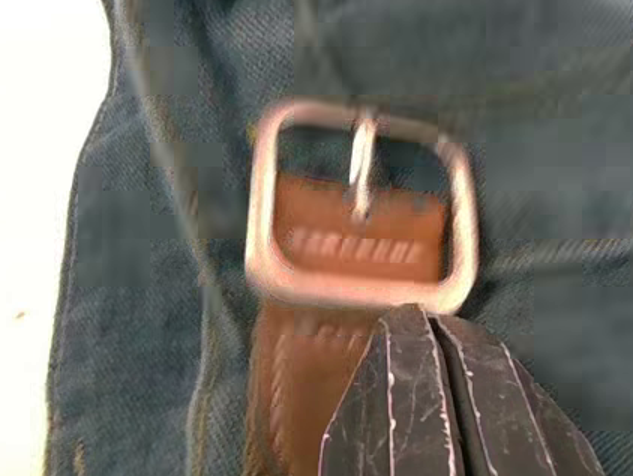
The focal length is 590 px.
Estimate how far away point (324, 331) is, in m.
0.099
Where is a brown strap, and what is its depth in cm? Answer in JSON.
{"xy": [308, 349], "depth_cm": 9.7}
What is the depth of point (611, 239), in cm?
11.5
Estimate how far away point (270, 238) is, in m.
0.105
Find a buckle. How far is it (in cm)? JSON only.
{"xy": [288, 284], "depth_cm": 10.1}
